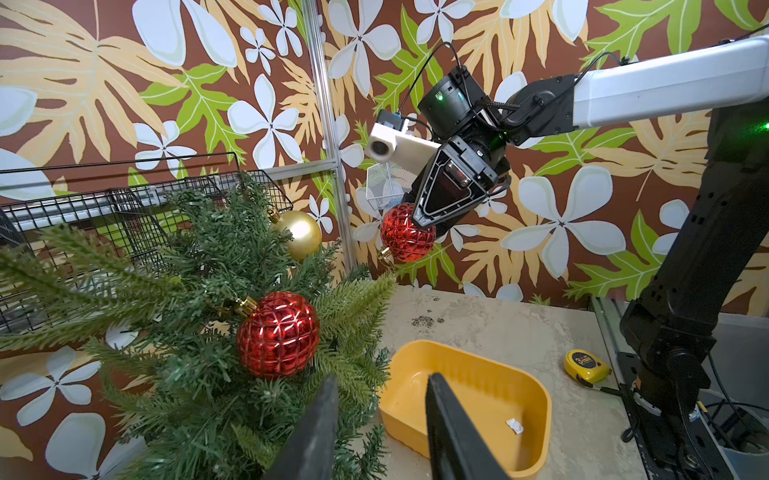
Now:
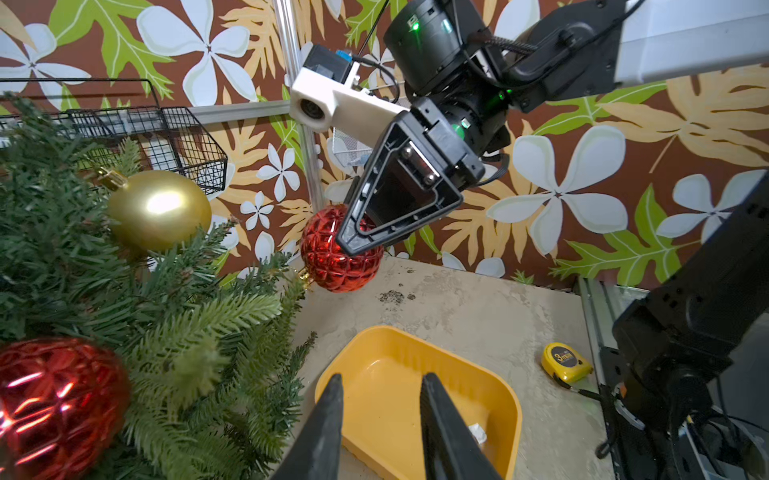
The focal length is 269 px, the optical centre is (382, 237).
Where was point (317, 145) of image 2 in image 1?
[347, 194]
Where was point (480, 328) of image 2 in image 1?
[506, 343]
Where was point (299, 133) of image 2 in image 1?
[333, 185]
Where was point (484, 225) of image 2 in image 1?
[499, 255]
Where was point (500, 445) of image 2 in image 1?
[534, 433]
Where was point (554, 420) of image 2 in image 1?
[582, 413]
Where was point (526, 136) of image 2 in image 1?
[528, 177]
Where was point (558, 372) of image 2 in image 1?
[580, 373]
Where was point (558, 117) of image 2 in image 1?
[552, 161]
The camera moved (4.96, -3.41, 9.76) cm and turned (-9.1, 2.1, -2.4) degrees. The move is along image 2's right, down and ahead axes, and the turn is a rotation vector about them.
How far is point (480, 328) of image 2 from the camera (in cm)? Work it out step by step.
Match in image 1: (506, 343)
Lens distortion: small
Without the rotation = (506, 343) rotated by (9.1, -2.1, 2.4) degrees = (485, 299)
Parallax in y = 299 − 328 = -29 px
Pixels from centre = 299 − 237 = 62 px
Depth = (focal length × move down − pixels from centre × move ahead) ÷ parallax = (269 × (-3.41) − 62 × 9.76) ÷ (-29) = (-917.29 − 605.12) ÷ (-29) = -1522.41 ÷ (-29) = 52.5 cm
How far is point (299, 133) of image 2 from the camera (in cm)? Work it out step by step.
Match in image 1: (333, 185)
Lens distortion: small
Without the rotation = (333, 185) rotated by (9.1, -2.1, 2.4) degrees = (323, 136)
Parallax in x = 323 − 299 = 24 px
Pixels from centre = 323 − 382 = -59 px
Depth = (focal length × move right − pixels from centre × move ahead) ÷ parallax = (269 × 4.96 − (-59) × 9.76) ÷ 24 = (1334.24 − (-575.84)) ÷ 24 = 1910.08 ÷ 24 = 79.6 cm
